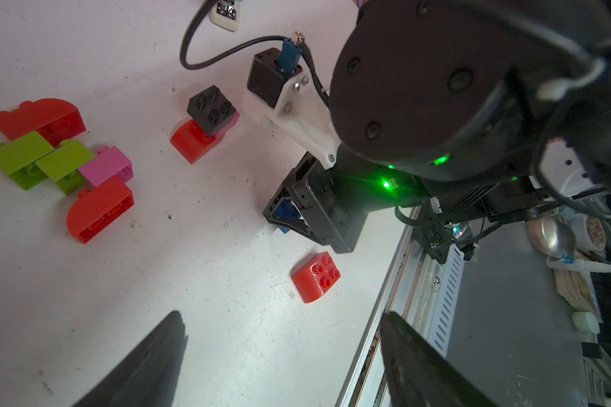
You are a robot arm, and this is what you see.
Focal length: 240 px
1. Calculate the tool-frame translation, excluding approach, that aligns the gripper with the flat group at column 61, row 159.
16.3 cm to the left / 2.5 cm up.
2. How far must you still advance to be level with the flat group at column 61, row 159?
10.8 cm.
